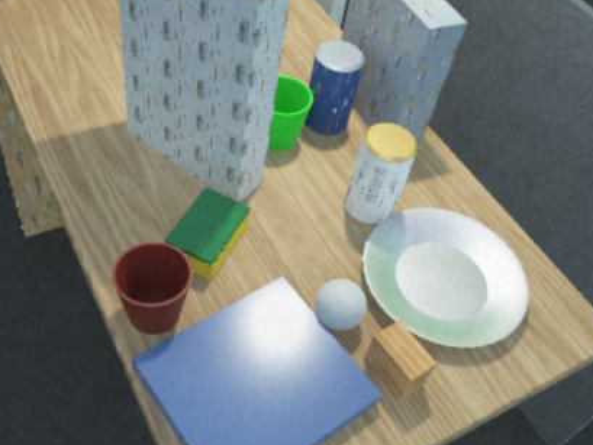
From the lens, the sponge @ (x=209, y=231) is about 30.1 inches away.
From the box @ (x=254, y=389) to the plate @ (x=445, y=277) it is 11.3 inches.
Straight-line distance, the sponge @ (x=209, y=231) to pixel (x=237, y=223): 1.3 inches.
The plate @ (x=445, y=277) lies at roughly 31.9 inches from the camera.
